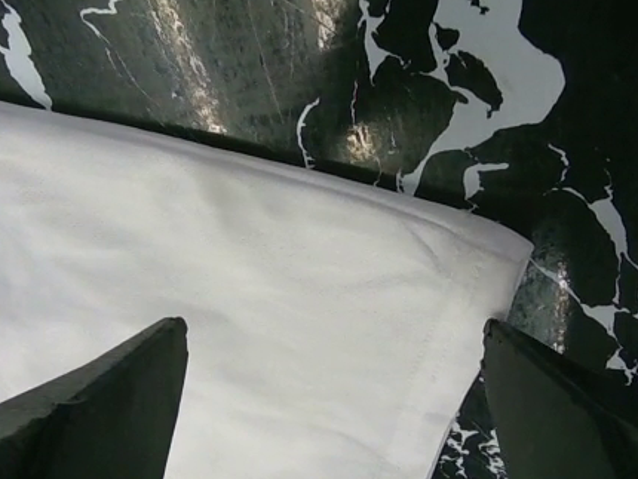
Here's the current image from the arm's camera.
Give the 3D distance separating the spot at (546, 166) and the spot at (471, 352). A rough figure will do. Use a full sentence.

As the crow flies, the spot at (546, 166) to the spot at (471, 352) is 3 in.

Hey, which is nearer the camera, the spot at (471, 352) or the spot at (162, 279)? Use a full sentence.

Checking the spot at (471, 352) against the spot at (162, 279), the one with less depth is the spot at (471, 352).

Distance of the spot at (571, 168) from camera < 3 in? Answer yes or no.

No

From the camera, how far is the spot at (370, 461)? A rough figure will do. Use a full sentence.

The spot at (370, 461) is at a depth of 10 in.

Tell me the distance from the camera to the spot at (546, 166). A rough figure will do. Use a full sentence.

Seen from the camera, the spot at (546, 166) lies at a depth of 5 in.

Using depth, how far is the spot at (571, 168) from the spot at (162, 279)? A rough figure will do. Use a full sentence.

distance from the spot at (571, 168) to the spot at (162, 279) is roughly 6 in

please estimate depth for the spot at (114, 402)
A rough figure will do. Use a full sentence.

As far as I can tell, the spot at (114, 402) is 4 in from the camera.

Let me know the depth of the spot at (172, 352). A rough figure will do. Use a full sentence.

In camera coordinates, the spot at (172, 352) has a depth of 5 in.

